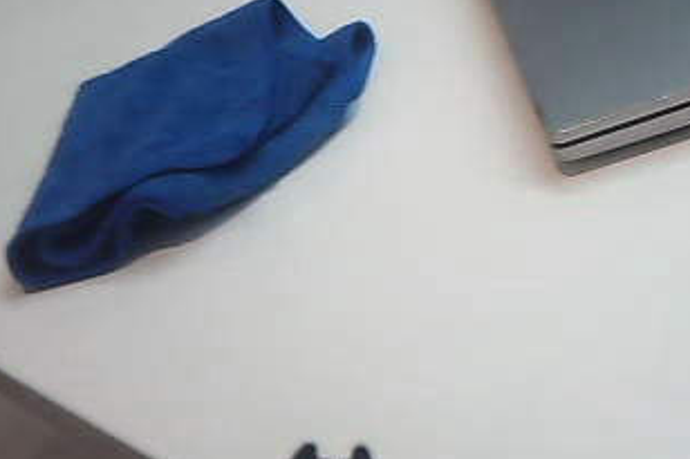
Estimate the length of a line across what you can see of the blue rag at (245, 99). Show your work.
Actual size ≈ 17.7 cm
Opposite edges: (26, 214), (371, 33)
Apparent size = √((371 - 26)² + (214 - 33)²) = 390 px
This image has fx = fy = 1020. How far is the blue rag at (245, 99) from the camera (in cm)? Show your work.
Depth = focal length × actual size / apparent size = 1020 × 17.7 / 390 = 46.3 cm
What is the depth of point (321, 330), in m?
0.346
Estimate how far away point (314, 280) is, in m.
0.370
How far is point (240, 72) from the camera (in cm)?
50.1
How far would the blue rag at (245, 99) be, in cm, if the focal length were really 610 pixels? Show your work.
Depth = focal length × actual size / apparent size = 610 × 17.7 / 390 = 27.7 cm
